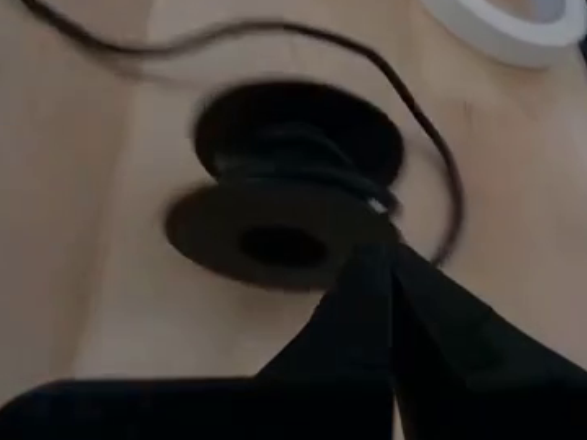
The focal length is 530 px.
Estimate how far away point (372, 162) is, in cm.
15.7
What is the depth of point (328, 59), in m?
0.25
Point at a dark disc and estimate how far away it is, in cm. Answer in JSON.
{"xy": [258, 108], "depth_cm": 14.8}
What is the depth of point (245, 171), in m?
0.14
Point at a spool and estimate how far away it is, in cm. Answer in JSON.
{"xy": [297, 145], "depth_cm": 14.8}
